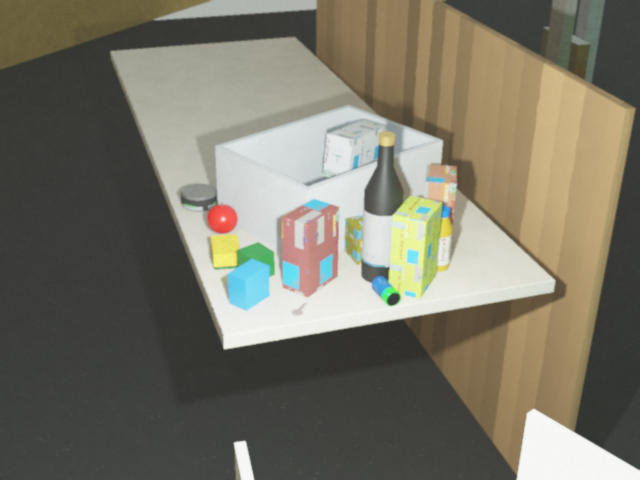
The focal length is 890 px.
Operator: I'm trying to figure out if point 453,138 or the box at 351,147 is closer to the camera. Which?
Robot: The closer one is the box at 351,147.
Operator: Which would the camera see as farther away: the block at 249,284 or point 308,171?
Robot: Looks like point 308,171.
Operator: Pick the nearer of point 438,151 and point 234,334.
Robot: Point 234,334 sits closer.
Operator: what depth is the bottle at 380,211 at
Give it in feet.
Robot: It's about 5.5 feet away.
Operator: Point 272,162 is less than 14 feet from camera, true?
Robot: Yes
